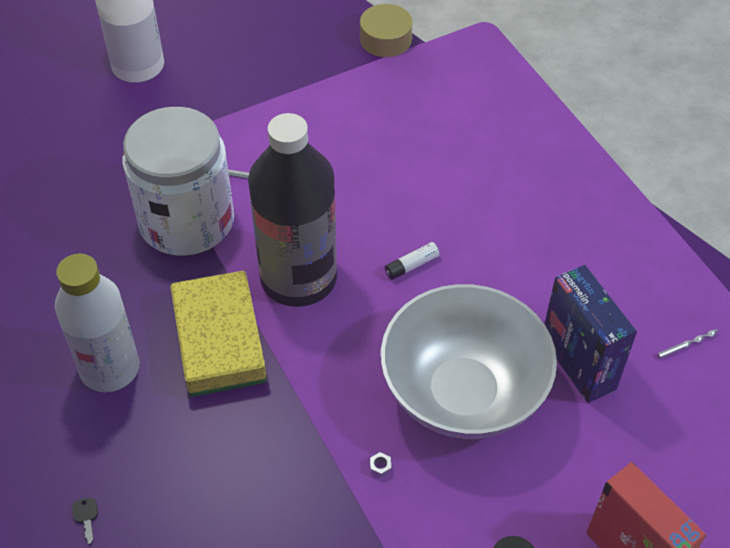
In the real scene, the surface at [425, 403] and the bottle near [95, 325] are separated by 273 millimeters, point to point.
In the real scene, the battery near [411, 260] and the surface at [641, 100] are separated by 1221 millimeters, point to point.
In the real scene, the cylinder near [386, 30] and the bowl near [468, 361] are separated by 391 millimeters, point to point.
